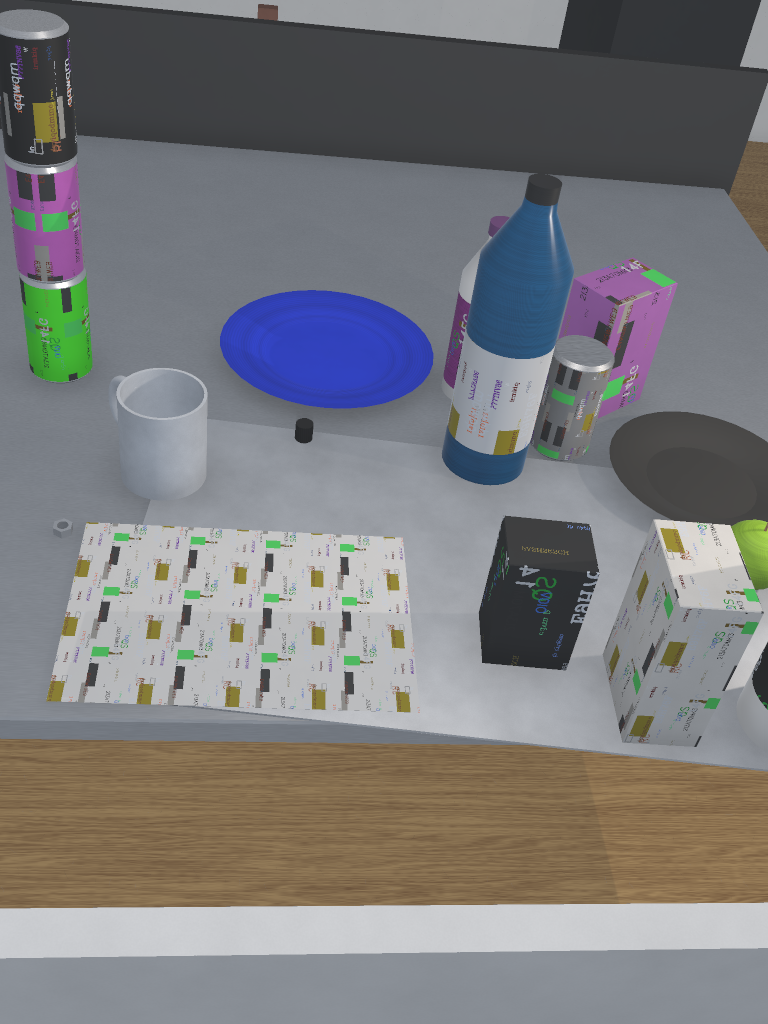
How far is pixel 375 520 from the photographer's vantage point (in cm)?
105.8

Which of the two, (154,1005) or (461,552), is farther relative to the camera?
(461,552)

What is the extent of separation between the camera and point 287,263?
4.665 ft

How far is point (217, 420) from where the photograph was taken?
114.8cm

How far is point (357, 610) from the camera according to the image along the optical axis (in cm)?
96.4

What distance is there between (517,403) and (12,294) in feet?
2.09

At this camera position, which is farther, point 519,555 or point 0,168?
point 0,168

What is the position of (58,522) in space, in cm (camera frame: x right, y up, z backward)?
(-29.8, -1.0, -99.5)

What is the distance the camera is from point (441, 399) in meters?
1.23

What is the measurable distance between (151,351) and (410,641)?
0.50 meters

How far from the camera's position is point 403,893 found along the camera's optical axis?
1762 mm

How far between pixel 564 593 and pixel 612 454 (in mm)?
316

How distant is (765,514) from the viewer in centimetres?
112.0

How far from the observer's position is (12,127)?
98.1cm

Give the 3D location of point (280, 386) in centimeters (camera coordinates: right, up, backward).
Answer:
(-11.4, 13.8, -119.2)

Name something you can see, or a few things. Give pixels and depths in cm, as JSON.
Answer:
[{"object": "box", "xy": [679, 632], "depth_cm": 80.0}]

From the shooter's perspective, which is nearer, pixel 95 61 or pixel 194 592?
pixel 194 592

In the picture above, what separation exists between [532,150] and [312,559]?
979 millimetres
